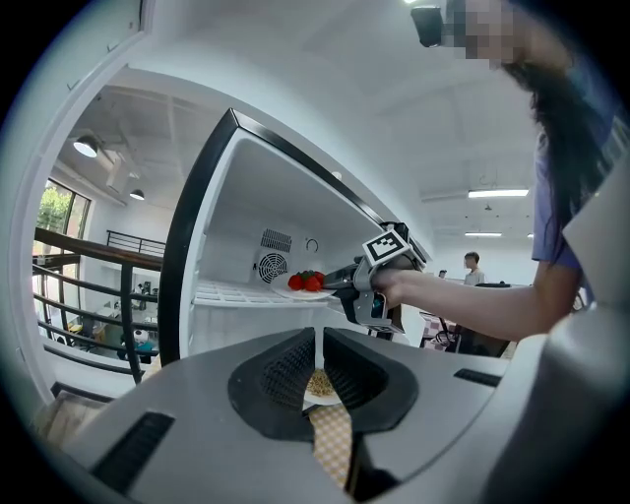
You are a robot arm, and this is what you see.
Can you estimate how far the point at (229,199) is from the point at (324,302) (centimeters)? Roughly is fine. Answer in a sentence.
A straight line from the point at (324,302) to the point at (229,199) would be 29 cm long.
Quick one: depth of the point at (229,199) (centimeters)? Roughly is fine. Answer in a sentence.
The point at (229,199) lies at roughly 27 cm from the camera.
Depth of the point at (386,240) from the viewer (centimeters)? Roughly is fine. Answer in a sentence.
The camera sees the point at (386,240) at a depth of 24 cm.
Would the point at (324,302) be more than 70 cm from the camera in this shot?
No.
